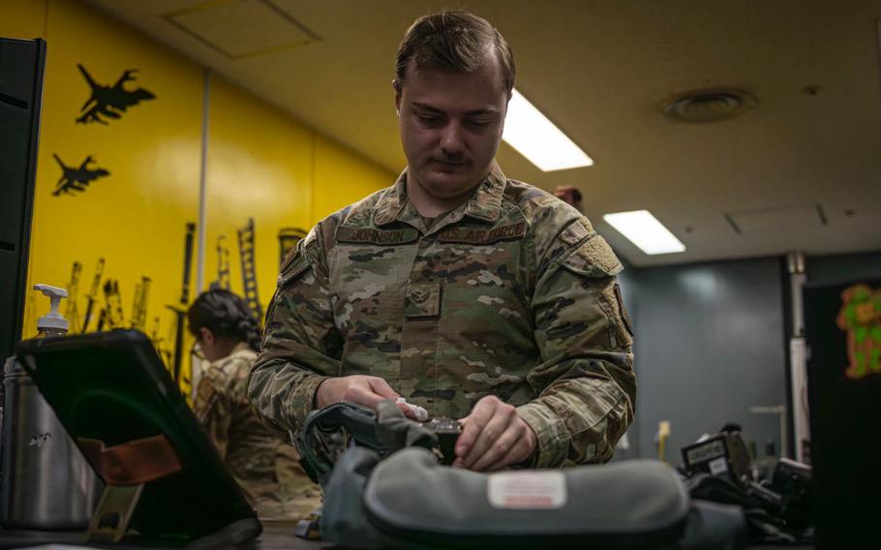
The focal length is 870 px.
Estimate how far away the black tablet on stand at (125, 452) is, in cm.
95.0
